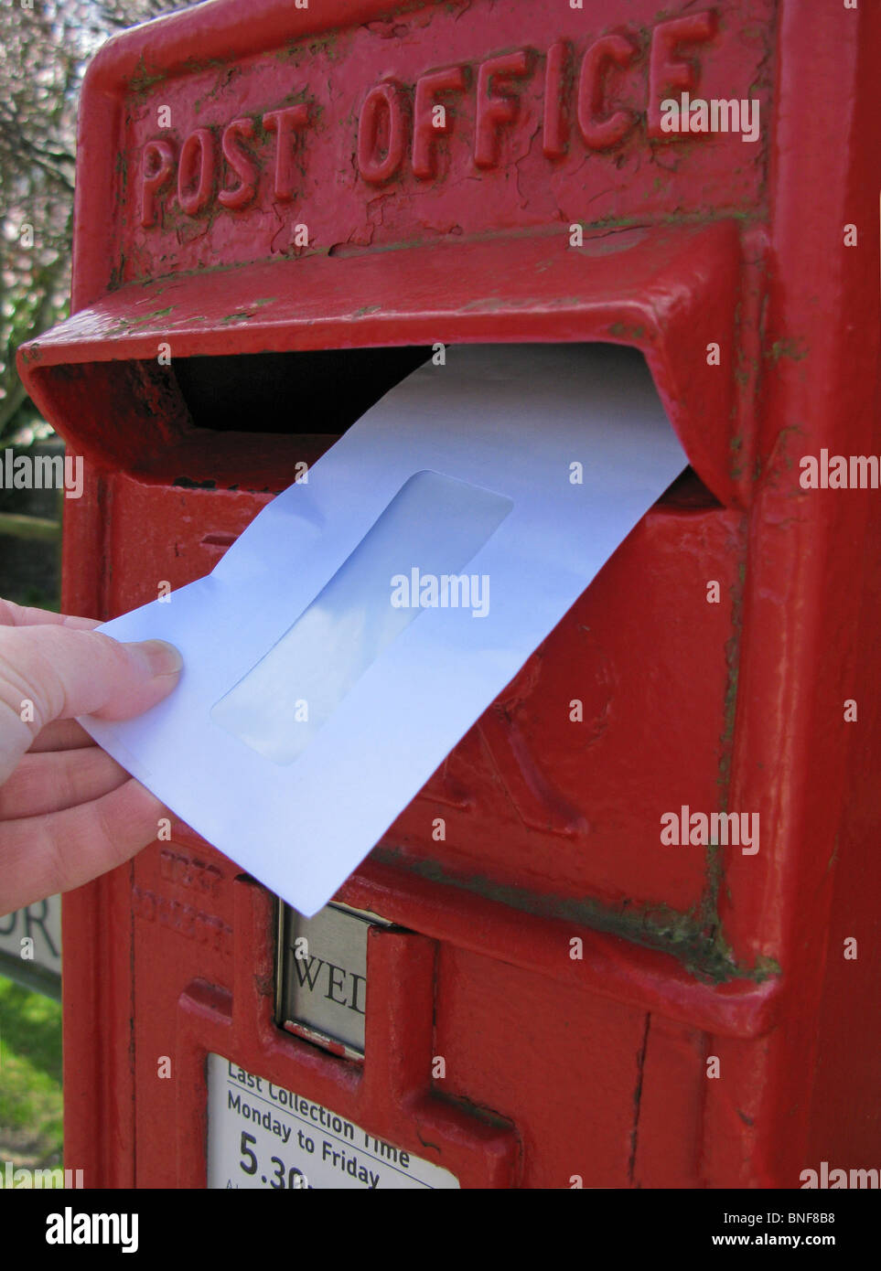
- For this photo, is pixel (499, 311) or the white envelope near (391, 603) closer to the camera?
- Pixel (499, 311) is closest.
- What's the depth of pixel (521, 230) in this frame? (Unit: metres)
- About 0.361 m.
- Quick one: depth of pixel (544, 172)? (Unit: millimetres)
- Roughly 357 mm from the viewpoint.
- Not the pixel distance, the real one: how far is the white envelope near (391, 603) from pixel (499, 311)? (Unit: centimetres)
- 8.8 cm or so.
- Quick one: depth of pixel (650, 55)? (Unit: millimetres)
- Roughly 333 mm from the viewpoint.
